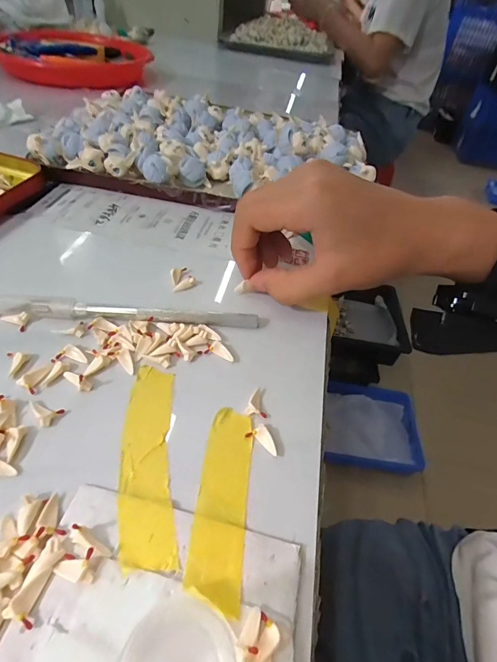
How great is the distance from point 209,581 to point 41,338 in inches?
5.71

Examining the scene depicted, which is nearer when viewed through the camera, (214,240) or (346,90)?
(214,240)

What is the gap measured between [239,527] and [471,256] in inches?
7.23

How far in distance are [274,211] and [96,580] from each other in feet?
0.579

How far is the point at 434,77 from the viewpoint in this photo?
45.35 inches

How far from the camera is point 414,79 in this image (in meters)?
1.128

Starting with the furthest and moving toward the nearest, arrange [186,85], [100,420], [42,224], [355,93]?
[355,93], [186,85], [42,224], [100,420]

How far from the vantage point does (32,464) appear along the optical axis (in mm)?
156

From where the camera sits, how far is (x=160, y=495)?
5.96 inches

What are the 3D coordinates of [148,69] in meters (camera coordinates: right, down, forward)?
(-0.158, -0.412, 0.594)

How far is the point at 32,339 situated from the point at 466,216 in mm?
248

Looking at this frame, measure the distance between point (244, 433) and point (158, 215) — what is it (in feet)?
0.666

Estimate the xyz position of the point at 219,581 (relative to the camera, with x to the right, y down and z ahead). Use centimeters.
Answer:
(-1.0, 8.7, 13.1)

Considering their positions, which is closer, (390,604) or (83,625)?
(83,625)

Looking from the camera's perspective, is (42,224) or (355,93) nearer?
(42,224)

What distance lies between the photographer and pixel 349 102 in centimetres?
117.2

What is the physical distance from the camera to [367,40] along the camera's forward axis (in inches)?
38.88

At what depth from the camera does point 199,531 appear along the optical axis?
14.3 centimetres

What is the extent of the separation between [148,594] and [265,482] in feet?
0.195

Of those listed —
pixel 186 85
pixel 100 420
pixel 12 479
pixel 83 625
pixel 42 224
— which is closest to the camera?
pixel 83 625

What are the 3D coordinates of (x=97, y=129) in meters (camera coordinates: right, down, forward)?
(-0.142, -0.190, 0.356)

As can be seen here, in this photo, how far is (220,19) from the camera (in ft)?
2.731

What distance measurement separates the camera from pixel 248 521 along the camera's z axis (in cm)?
14.9
